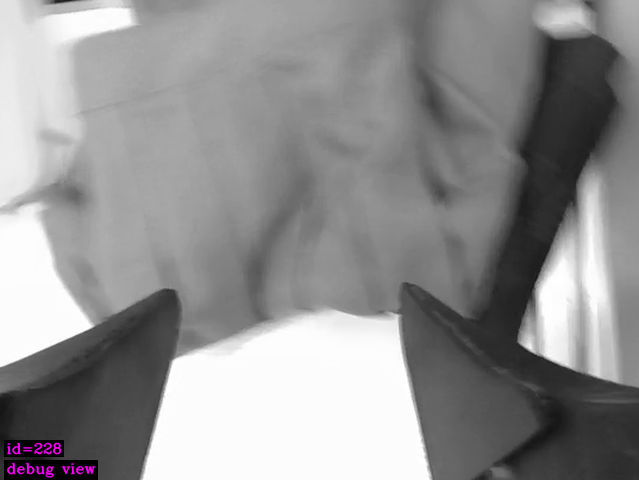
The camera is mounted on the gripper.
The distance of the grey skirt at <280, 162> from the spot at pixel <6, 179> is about two hundred seventy-nine millimetres.
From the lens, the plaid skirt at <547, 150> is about two hundred ninety-six millimetres away.
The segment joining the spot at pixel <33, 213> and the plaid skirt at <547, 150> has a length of three hundred eighty-eight millimetres.
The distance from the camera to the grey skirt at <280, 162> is two hundred forty-seven millimetres.
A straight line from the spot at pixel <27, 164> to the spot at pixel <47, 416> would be three hundred six millimetres long.
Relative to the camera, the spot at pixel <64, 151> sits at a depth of three hundred fifty millimetres.
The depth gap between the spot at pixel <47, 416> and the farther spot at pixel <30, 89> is two hundred fifty-nine millimetres.
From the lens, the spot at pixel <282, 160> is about two hundred forty-seven millimetres away.
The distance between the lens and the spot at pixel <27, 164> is three hundred twenty millimetres.
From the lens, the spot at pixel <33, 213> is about three hundred seventy-eight millimetres away.
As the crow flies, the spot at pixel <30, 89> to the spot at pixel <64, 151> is forty-nine millimetres.
